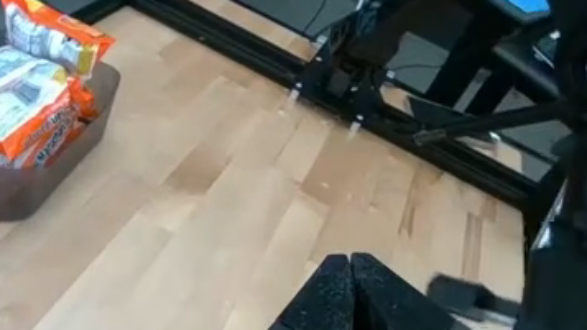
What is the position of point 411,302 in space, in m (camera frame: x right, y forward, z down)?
(0.018, 0.080, 0.021)

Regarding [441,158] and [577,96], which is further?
[441,158]

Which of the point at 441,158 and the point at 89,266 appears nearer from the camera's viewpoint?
the point at 89,266

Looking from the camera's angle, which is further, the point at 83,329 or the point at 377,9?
the point at 377,9

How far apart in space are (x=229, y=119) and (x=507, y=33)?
2.356ft

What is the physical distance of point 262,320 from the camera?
0.525m

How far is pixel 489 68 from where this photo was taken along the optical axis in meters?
1.199

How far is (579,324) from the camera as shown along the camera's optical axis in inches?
11.26

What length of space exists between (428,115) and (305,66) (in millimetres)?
226

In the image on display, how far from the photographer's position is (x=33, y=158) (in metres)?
0.478

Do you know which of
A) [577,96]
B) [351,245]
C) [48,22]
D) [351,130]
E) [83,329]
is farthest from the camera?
[351,130]

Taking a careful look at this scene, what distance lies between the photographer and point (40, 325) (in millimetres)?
443

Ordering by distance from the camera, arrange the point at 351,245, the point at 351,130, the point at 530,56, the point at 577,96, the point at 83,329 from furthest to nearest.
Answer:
the point at 530,56, the point at 351,130, the point at 351,245, the point at 83,329, the point at 577,96

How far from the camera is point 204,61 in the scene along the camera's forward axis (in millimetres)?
826

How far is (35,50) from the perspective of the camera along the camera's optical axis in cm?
53.1

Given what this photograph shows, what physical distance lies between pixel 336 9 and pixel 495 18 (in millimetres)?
2318

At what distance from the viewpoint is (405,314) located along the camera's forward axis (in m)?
0.076

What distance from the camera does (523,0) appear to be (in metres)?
1.161

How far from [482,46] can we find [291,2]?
2.151 meters

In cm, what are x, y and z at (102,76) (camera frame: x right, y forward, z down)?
(-20.4, 57.2, -9.5)

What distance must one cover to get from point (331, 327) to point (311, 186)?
63.2 centimetres

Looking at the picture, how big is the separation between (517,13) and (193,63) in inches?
27.61

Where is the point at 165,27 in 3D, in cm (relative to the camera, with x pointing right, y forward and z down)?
(-20.5, 85.6, -22.0)
